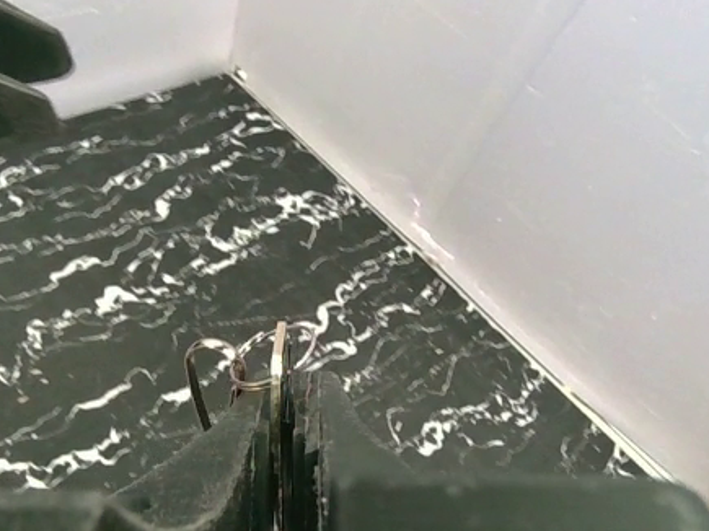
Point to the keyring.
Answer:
[277,355]

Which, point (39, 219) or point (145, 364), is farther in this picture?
point (39, 219)

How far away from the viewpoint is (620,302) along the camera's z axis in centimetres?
69.1

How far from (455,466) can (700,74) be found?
417 millimetres

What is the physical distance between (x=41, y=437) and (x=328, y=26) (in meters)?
0.574

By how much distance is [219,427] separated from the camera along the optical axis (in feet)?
0.332

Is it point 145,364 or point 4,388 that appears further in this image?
point 145,364

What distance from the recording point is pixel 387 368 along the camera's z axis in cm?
67.8

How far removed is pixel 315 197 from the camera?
0.814 metres

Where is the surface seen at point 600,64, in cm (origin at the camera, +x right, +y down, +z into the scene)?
(23.0, -18.8, 62.2)

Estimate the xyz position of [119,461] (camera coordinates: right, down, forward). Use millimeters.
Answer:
(-200, 167, 526)

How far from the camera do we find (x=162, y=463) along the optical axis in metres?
0.538

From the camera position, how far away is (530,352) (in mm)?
758

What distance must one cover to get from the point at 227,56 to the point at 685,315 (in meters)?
0.686

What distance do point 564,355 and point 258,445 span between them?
2.329 ft

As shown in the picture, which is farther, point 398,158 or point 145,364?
point 398,158

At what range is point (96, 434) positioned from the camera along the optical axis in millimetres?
535

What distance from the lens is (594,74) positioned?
0.629 metres
